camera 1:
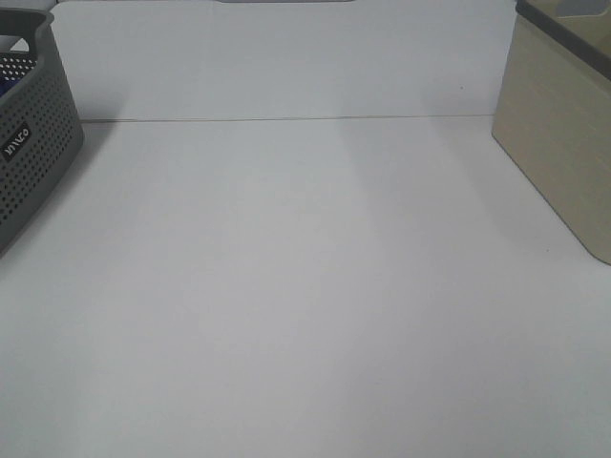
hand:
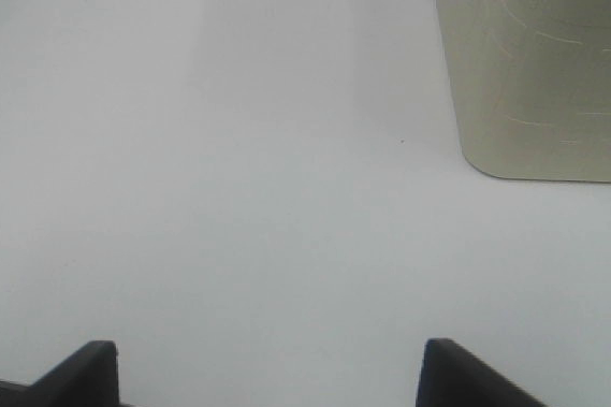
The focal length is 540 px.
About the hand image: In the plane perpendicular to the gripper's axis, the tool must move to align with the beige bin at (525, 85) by 169 mm to the right and 41 mm up.
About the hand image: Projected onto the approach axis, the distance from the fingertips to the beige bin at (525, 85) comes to 251 mm.
